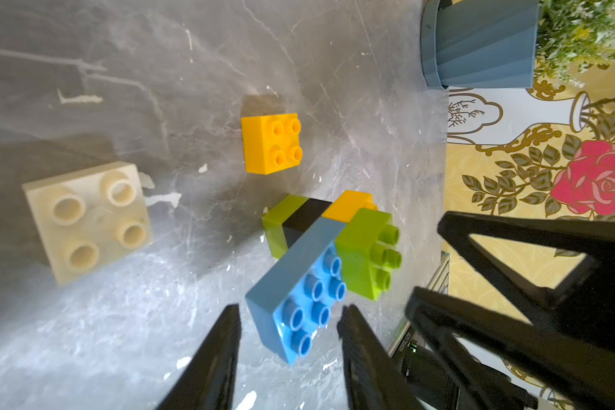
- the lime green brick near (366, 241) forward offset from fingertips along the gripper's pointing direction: 4.3 cm.
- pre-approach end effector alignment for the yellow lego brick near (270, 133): 0.9 cm left / 3.7 cm up.
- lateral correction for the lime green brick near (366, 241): Right.
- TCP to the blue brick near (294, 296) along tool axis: 2.1 cm.
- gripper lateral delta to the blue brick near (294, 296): 0.3 cm right.
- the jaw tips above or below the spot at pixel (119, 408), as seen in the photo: Above.
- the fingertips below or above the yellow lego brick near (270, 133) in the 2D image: Below.
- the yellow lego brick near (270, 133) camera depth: 15.1 cm.
